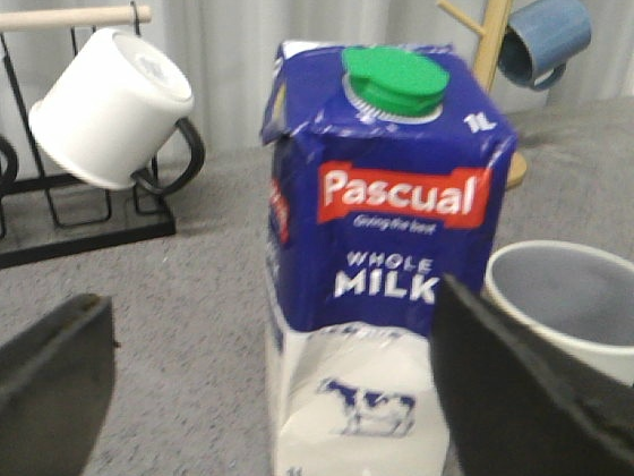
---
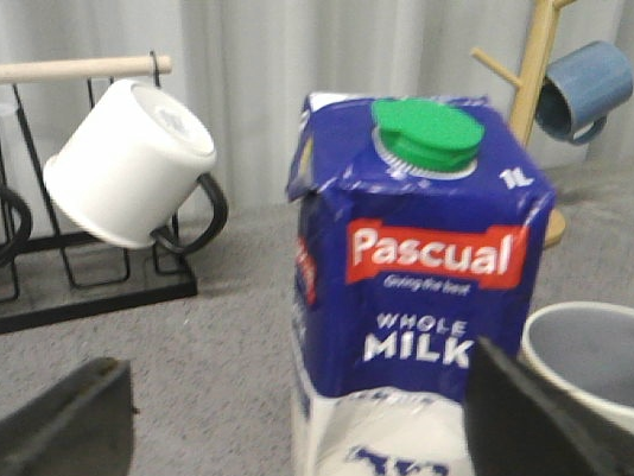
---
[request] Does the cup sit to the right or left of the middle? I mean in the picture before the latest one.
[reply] left
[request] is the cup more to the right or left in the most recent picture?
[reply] left
